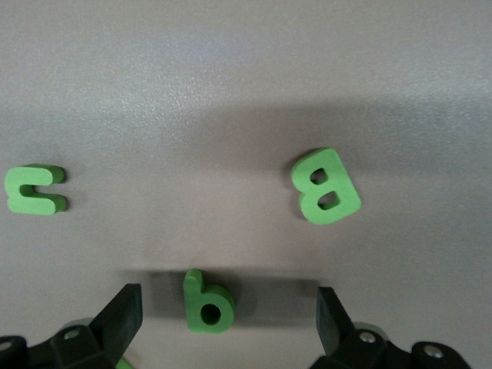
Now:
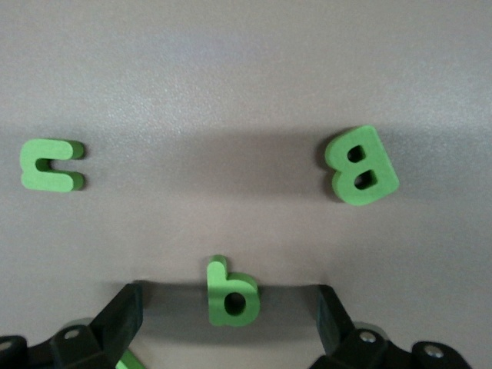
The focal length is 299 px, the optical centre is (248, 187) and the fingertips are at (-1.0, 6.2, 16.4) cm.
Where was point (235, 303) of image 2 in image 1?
[211, 313]
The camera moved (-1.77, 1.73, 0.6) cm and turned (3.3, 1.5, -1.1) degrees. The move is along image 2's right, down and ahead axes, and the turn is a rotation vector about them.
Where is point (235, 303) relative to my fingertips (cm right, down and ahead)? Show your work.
Match in image 1: (211, 313)
Lens distortion: small
Without the rotation = (211, 313) rotated by (-3.3, -1.5, 1.1) degrees = (199, 333)
Shift in x = 199 - 235 = -36 px
Pixels from centre = 199 - 248 = -49 px
Depth = (focal length × move right - pixels from centre × move ahead) / shift = (299 × (-1.77) - (-49) × 0.6) / (-36) = (-529.23 - (-29.4)) / (-36) = -499.83 / (-36) = 13.9 cm
Right of the camera = (x - centre x) × depth / focal length = (235 - 248) × 13.9 / 299 = -0.6 cm
Down from the camera = (y - centre y) × depth / focal length = (303 - 187) × 13.9 / 299 = 5.4 cm
Offset = (right, down, depth) - fingertips = (-0.6, 5.4, 13.9) - (-1.0, 6.2, 16.4) = (0.4, -0.8, -2.5) cm
If I closed now, would that point be between the fingertips? maybe
